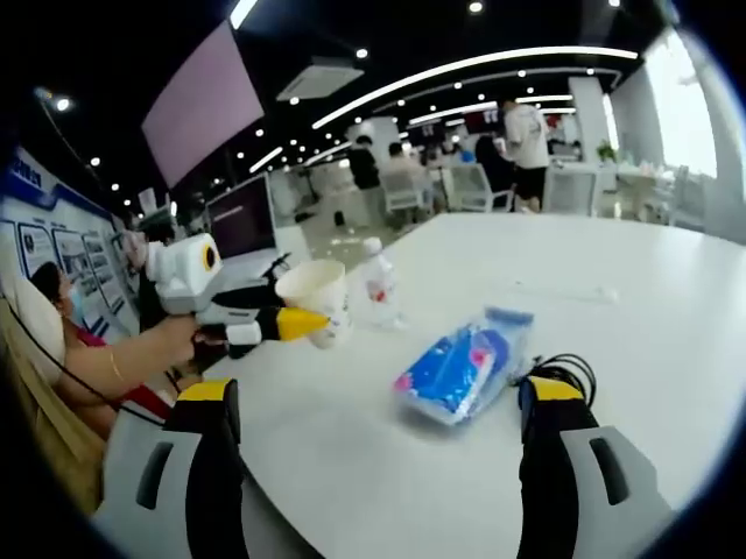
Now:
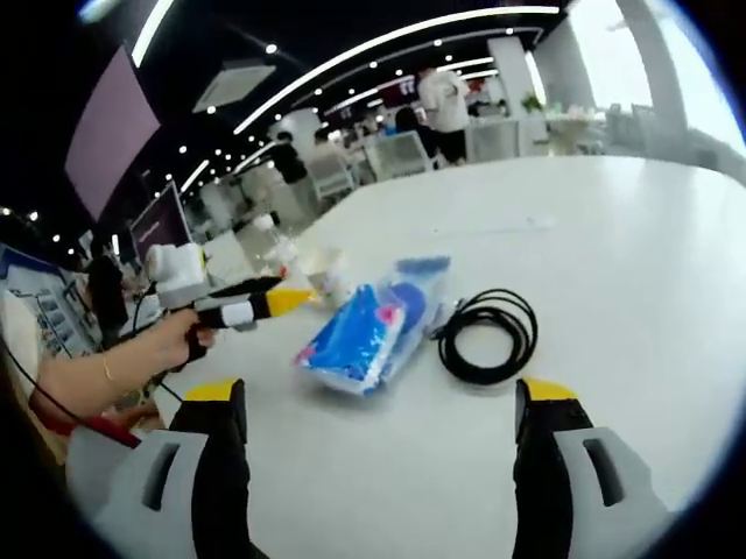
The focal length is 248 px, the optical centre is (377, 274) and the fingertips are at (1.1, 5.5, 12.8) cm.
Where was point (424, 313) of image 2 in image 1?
[508, 363]
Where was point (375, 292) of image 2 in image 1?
[471, 335]
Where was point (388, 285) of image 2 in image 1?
[478, 330]
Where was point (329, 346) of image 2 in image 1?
[435, 382]
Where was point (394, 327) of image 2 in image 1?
[483, 371]
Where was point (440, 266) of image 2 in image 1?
[524, 321]
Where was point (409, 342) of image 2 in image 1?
[494, 386]
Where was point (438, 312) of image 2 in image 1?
[520, 364]
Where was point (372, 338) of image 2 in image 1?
[465, 377]
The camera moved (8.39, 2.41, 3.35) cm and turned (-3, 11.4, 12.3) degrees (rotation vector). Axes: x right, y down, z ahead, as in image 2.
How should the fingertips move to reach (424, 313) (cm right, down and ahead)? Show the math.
Same point in image 1: (508, 363)
Lens distortion: too large to triangulate
Depth ≈ 30.1 cm
Right of the camera ≈ 5.8 cm
Down from the camera ≈ 4.9 cm
Offset = (right, down, depth) - fingertips = (5.8, 4.9, 30.1) - (1.1, 5.5, 12.8) = (4.7, -0.6, 17.3) cm
Would the fingertips close on that exact spot? no
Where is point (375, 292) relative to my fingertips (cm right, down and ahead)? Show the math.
Same point in image 1: (471, 335)
Lens distortion: too large to triangulate
Depth ≈ 37.6 cm
Right of the camera = (x - centre x) · depth / focal length = (375 - 377) · 37.6 / 248 = -0.3 cm
Down from the camera = (y - centre y) · depth / focal length = (292 - 274) · 37.6 / 248 = 2.7 cm
Offset = (right, down, depth) - fingertips = (-0.3, 2.7, 37.6) - (1.1, 5.5, 12.8) = (-1.4, -2.8, 24.8) cm
Would the fingertips close on that exact spot? no
